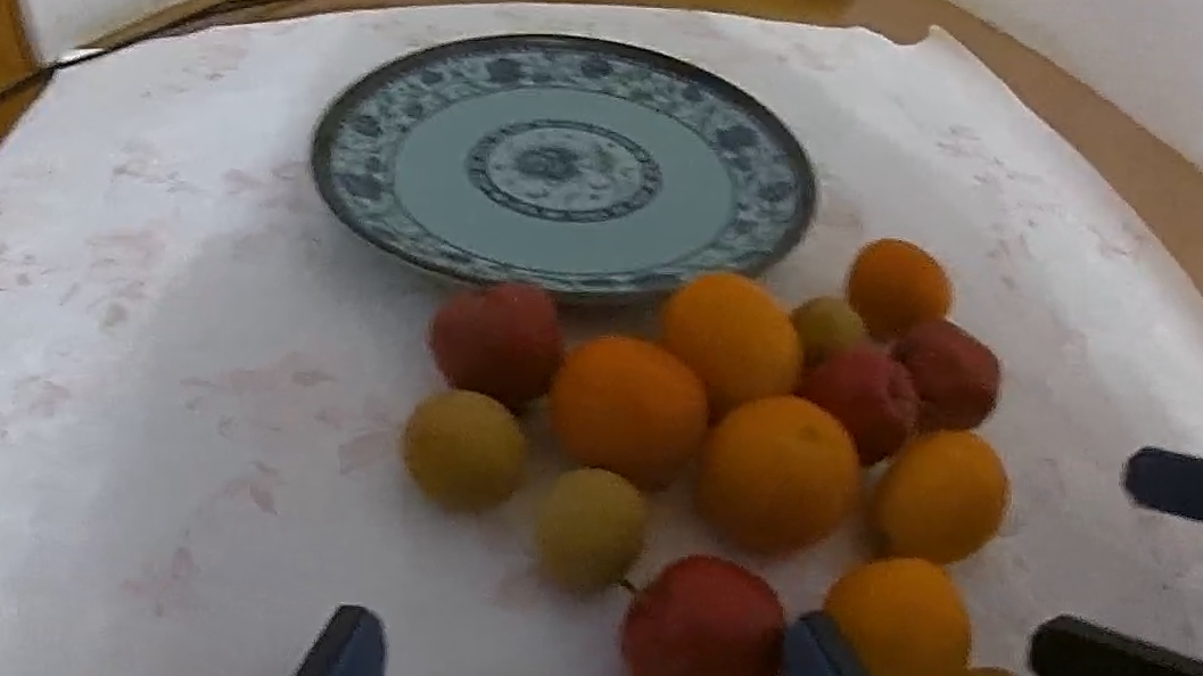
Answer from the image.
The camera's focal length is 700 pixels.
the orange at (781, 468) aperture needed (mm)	34
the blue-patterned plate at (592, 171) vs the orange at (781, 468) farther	blue-patterned plate
